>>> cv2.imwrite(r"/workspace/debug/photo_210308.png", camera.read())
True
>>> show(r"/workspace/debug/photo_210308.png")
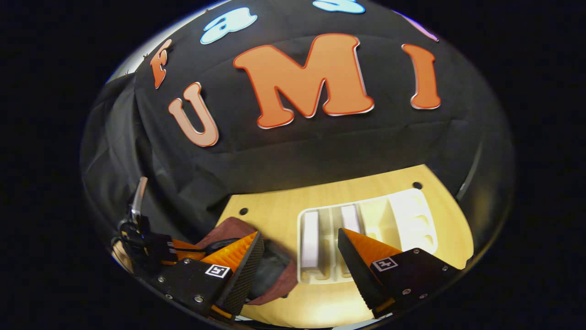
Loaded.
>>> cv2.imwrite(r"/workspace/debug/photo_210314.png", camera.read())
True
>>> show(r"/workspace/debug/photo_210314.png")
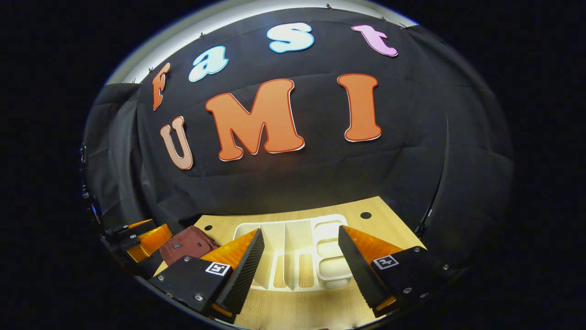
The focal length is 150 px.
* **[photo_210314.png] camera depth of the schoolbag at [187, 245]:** 411 millimetres
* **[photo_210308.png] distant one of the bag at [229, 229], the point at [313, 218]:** the bag at [229, 229]
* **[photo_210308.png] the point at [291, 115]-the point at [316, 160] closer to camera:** the point at [291, 115]
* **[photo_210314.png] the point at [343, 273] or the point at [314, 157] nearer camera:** the point at [343, 273]
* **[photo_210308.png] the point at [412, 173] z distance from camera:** 586 millimetres
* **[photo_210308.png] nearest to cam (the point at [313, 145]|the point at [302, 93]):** the point at [302, 93]
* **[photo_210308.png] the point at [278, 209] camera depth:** 655 millimetres
